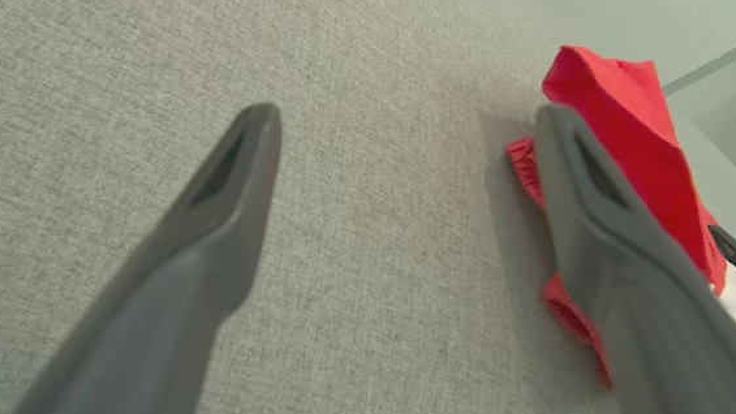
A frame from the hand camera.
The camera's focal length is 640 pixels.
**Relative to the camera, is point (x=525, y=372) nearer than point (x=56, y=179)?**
No

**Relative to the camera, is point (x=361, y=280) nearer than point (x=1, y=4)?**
No

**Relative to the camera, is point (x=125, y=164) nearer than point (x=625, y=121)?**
Yes

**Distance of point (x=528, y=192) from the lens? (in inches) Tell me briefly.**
Maybe 12.1 inches.

